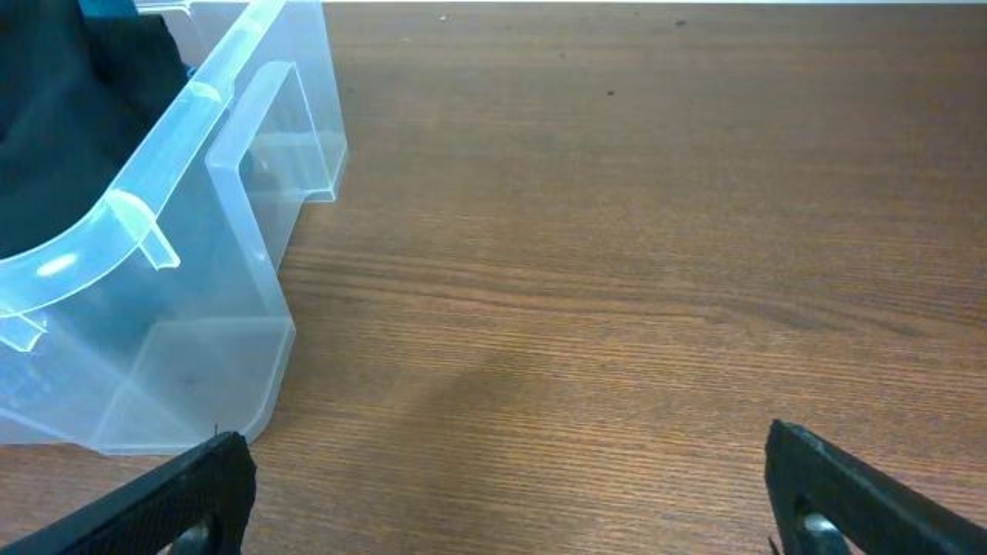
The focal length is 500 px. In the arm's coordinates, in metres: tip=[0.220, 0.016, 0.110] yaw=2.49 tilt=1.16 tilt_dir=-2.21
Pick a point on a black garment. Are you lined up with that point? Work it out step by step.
Black garment: pixel (90, 70)
Spot straight below the gripper: below the picture
Offset right in the picture ≈ -0.222 m
Offset up in the picture ≈ 0.228 m
Picture right, in the arm's axes = (cos(yaw), sin(yaw)) = (cos(2.49), sin(2.49)) = (-0.795, 0.606)
Picture up, in the arm's axes = (-sin(yaw), cos(yaw)) = (-0.606, -0.795)
Move = offset right × picture right + offset up × picture up = -0.222 × (-0.795, 0.606) + 0.228 × (-0.606, -0.795) = (0.038, -0.316) m
New position = tip + move = (0.220, 0.016) + (0.038, -0.316) = (0.258, -0.300) m
Distance to move = √(0.038² + (-0.316)²) = 0.318 m
Lined up (within 0.02 m)? 0.318 ≥ 0.02, so no
